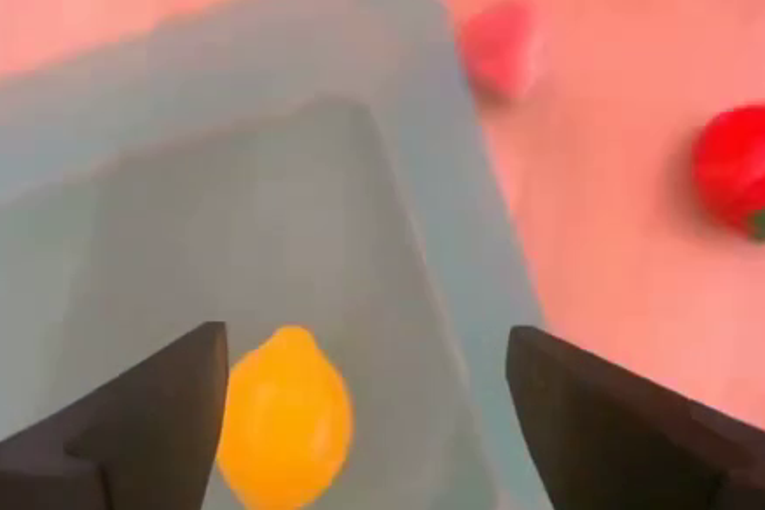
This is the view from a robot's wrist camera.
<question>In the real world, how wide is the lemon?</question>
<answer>About 43 mm.</answer>
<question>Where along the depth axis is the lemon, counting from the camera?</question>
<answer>Estimated at 156 mm.</answer>
